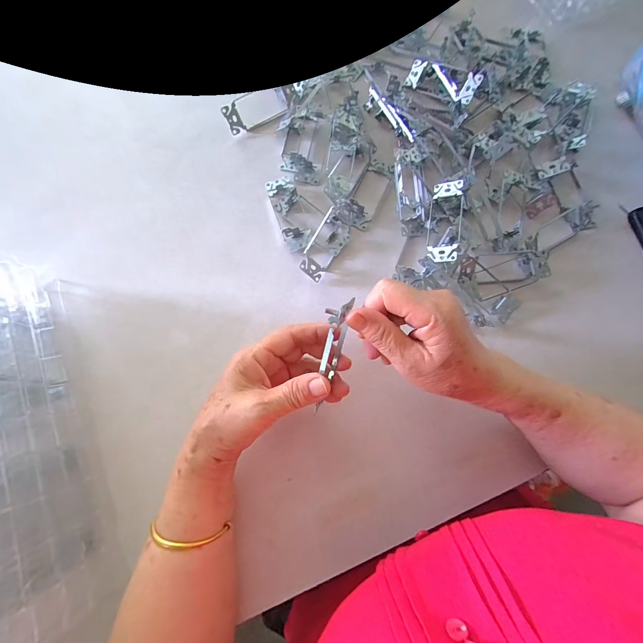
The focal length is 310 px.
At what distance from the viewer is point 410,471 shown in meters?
0.34

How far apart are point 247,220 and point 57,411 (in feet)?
0.95

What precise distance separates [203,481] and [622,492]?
374mm

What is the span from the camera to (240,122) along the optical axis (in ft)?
1.38

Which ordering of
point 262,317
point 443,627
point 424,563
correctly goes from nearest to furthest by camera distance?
point 443,627 < point 424,563 < point 262,317

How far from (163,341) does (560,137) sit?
0.58 meters

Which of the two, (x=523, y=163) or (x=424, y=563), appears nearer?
(x=424, y=563)

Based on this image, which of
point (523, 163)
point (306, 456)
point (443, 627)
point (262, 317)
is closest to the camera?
point (443, 627)

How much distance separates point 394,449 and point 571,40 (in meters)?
0.70

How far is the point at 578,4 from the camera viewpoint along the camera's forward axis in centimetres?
49.7

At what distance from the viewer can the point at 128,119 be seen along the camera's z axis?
0.44 metres

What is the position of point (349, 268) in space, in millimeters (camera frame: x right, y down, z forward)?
(35, -65, 384)

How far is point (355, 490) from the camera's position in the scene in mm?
328

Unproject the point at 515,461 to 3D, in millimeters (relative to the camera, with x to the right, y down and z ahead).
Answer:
(209, 151, 338)

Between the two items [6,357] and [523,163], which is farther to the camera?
[523,163]

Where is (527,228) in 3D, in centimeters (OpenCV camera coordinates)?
(27.1, -12.2, 41.0)

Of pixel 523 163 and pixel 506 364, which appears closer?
pixel 506 364

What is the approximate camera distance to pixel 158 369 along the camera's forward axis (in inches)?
13.76

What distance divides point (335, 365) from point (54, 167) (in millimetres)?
478

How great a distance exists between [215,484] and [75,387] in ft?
0.65

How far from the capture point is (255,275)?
14.95 inches

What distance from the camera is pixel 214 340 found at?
0.36m

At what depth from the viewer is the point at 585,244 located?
410 millimetres
